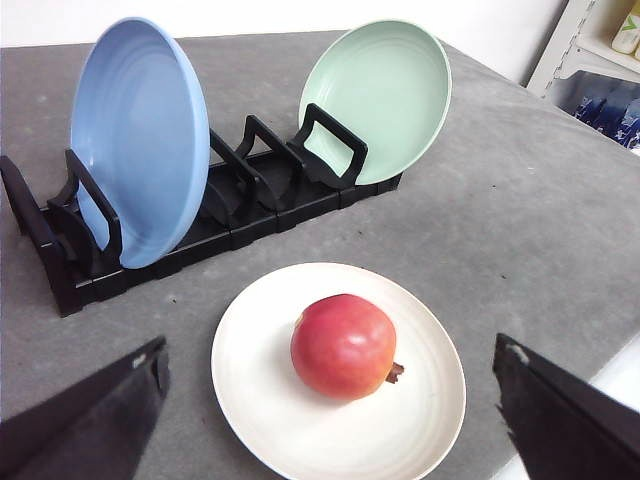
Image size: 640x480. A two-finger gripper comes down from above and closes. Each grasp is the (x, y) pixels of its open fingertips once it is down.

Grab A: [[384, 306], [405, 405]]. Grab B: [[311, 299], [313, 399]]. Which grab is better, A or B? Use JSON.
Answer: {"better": "B", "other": "slips"}

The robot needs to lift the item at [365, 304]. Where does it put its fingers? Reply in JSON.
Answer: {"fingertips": [[288, 322], [399, 370]]}

